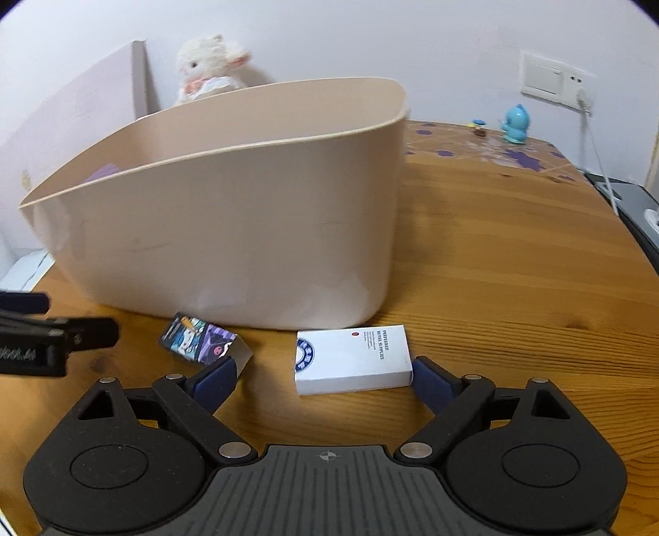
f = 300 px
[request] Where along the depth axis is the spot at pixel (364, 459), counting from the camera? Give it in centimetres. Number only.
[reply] 5.6
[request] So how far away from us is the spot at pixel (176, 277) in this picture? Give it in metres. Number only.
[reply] 0.148
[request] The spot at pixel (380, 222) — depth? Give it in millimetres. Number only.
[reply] 126
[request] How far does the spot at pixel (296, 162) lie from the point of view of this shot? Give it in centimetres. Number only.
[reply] 9.5
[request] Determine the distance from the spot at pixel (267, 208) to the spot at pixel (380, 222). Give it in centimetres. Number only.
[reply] 4.7
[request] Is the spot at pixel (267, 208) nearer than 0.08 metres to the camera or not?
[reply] Nope.
